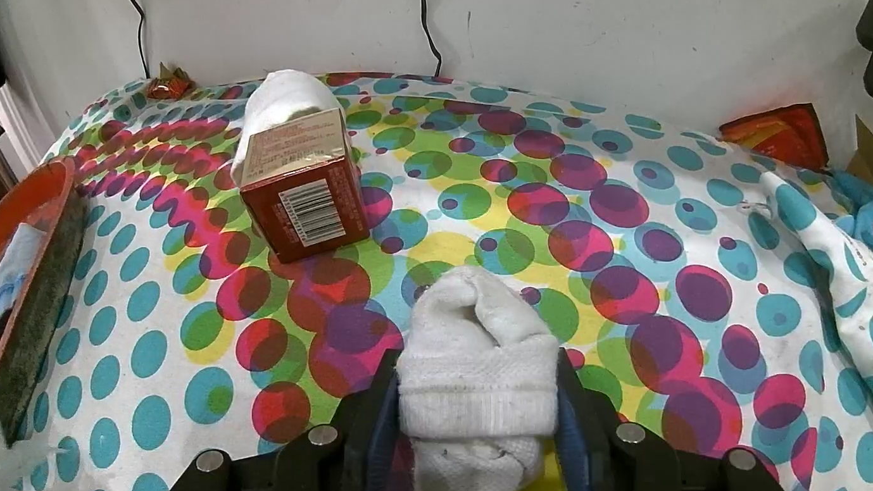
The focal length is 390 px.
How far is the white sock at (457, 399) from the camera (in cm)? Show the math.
Real size ≈ 3.8 cm
Edges: (399, 398), (556, 401)
Apparent size = sqrt((556 - 399)^2 + (401 - 398)^2) = 157 px
Distance from the camera = focal length * real size / apparent size = 390 * 3.8 / 157 = 9.4 cm
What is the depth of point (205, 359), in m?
0.13
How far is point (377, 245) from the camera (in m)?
0.16
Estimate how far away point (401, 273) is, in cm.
15.2
